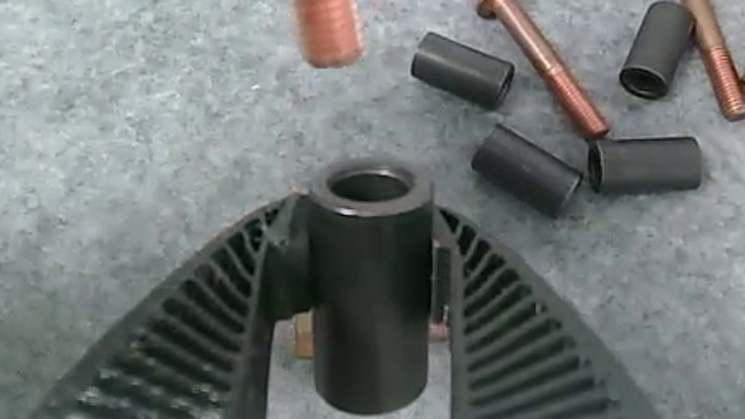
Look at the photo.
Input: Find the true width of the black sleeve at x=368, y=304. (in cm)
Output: About 2.0 cm
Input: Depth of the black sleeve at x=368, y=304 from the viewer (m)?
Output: About 0.123 m
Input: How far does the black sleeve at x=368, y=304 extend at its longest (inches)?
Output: About 1.7 in
